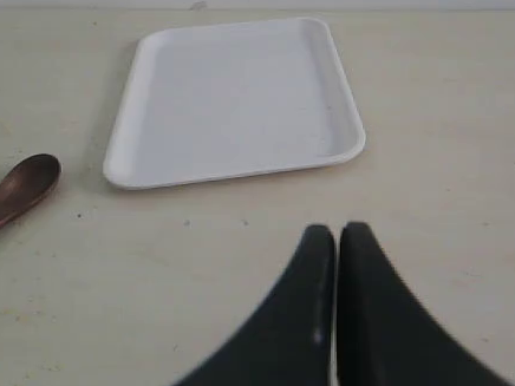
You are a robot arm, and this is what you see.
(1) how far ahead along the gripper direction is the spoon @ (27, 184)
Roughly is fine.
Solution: 11 in
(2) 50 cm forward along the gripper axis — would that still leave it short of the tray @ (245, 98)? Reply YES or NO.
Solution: NO
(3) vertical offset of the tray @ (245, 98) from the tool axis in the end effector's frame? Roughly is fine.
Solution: down: 4 in
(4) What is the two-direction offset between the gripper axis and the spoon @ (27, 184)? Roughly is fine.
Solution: left: 9 in / down: 5 in
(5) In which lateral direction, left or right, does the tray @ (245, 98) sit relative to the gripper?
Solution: left
